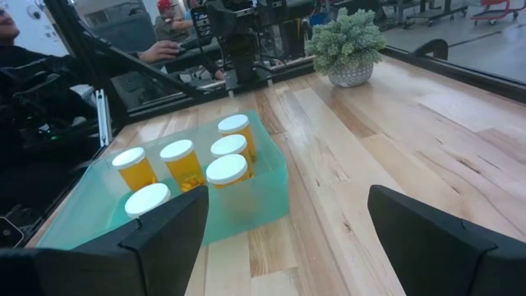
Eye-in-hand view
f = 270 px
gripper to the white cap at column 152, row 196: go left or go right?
left

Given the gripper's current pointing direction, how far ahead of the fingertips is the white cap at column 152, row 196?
13.6 cm

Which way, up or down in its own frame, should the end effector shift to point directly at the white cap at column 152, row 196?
down

